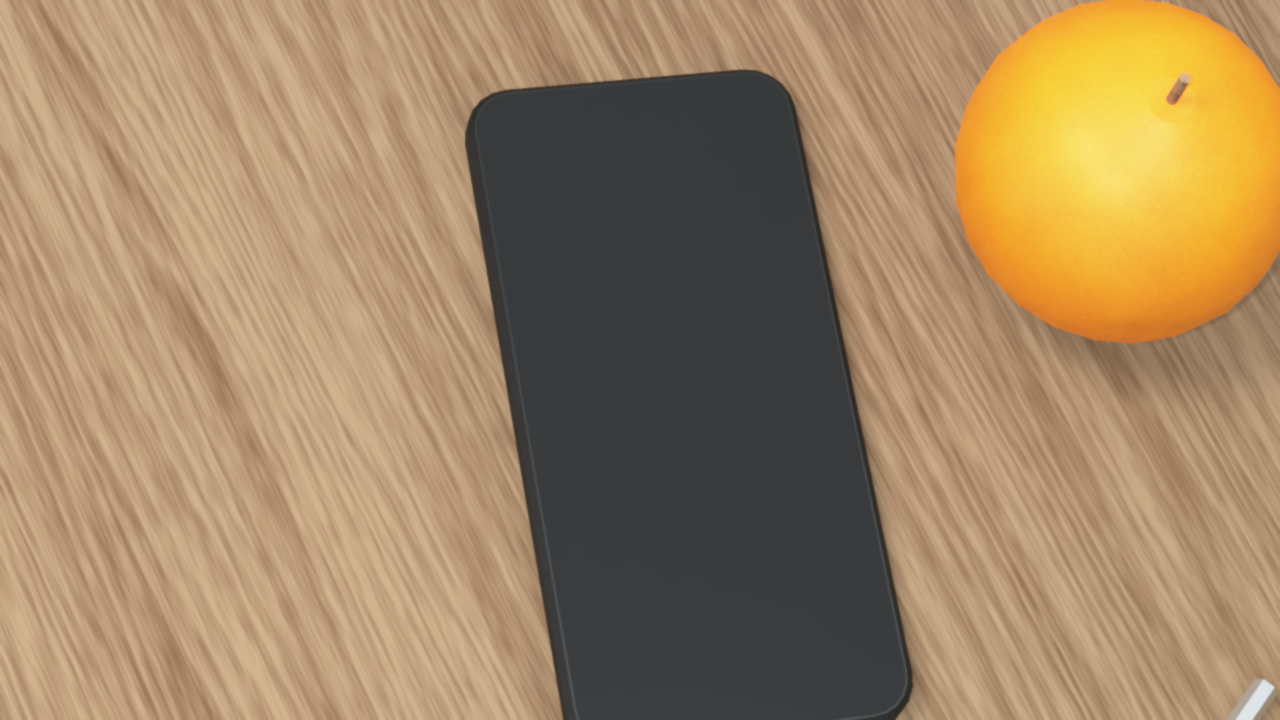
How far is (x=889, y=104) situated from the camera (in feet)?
2.83

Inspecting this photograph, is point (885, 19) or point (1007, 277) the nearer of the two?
point (1007, 277)

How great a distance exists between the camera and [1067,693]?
2.670 feet

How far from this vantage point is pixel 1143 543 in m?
0.83

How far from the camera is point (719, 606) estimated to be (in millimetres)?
800

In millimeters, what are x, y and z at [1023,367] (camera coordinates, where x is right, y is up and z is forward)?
(86, -2, 843)

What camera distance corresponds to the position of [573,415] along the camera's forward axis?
0.81m

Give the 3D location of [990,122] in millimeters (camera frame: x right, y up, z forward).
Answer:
(76, 51, 808)

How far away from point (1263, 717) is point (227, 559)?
22.8 cm

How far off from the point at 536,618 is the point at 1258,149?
18.4 centimetres

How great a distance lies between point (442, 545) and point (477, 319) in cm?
5.4

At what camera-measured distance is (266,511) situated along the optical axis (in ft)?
2.63

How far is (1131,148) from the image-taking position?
2.593 ft

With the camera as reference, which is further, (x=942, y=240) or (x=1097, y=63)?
(x=942, y=240)

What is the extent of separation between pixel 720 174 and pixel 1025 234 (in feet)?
0.25

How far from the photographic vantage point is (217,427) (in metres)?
0.81
